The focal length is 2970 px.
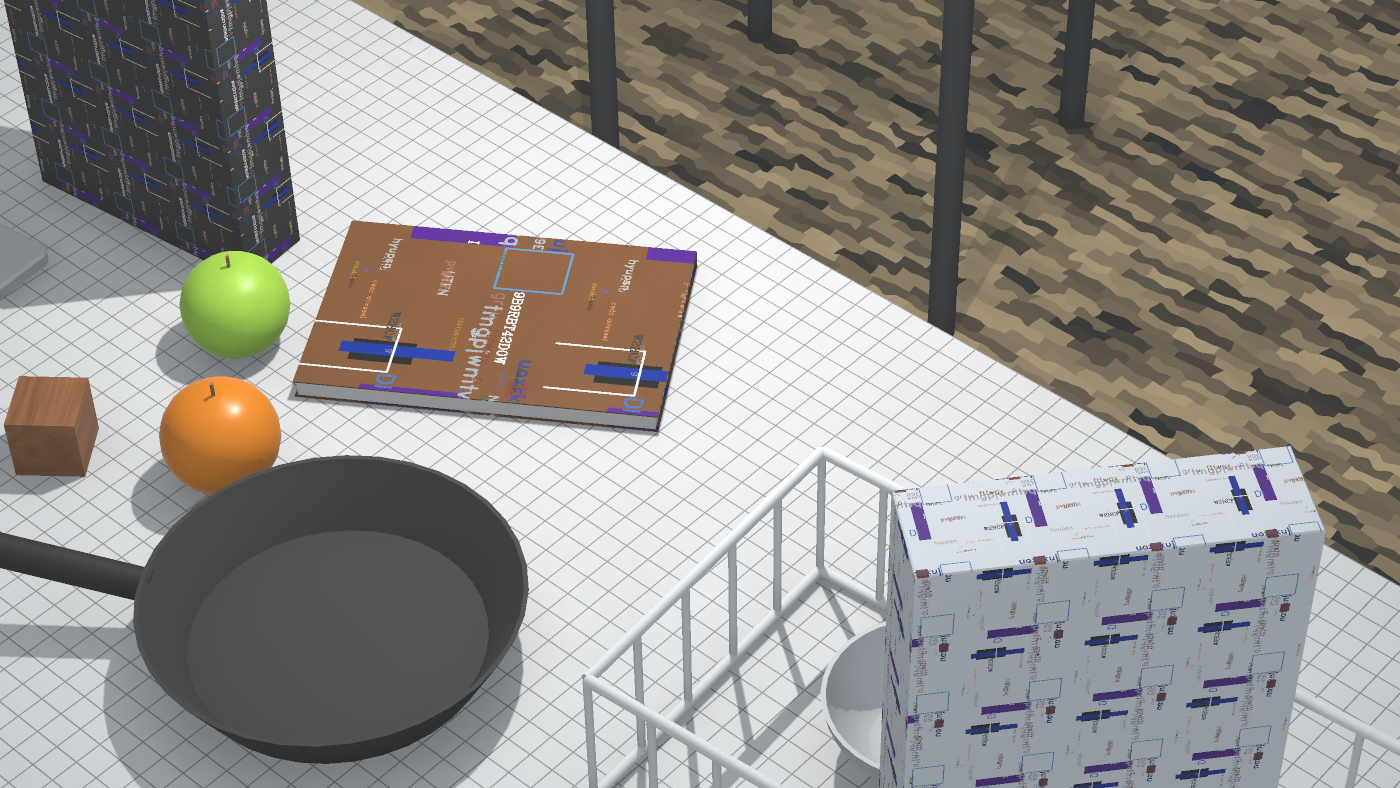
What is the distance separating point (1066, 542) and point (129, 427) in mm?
761

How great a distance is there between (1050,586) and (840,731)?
31.0 cm

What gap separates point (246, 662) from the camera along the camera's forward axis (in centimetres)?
182.0

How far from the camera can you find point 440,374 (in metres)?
1.991

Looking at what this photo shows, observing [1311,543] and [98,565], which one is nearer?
[1311,543]

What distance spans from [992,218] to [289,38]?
1084mm

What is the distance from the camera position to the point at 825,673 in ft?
5.748

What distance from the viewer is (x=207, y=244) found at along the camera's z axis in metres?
2.084

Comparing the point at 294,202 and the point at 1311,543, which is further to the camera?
the point at 294,202

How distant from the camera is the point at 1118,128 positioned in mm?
3277

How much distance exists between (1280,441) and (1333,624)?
1099mm

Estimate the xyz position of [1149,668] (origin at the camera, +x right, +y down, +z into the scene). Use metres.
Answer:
(0.231, 0.141, 1.524)

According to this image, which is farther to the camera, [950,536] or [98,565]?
[98,565]

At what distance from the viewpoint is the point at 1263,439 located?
291.8 cm

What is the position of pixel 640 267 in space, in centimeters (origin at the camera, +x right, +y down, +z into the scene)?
(-4.1, -8.8, 206.7)

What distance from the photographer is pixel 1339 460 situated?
2896 mm

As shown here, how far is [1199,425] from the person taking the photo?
2.934 meters

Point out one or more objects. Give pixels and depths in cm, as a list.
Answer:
- pan [318,604]: 185.4 cm
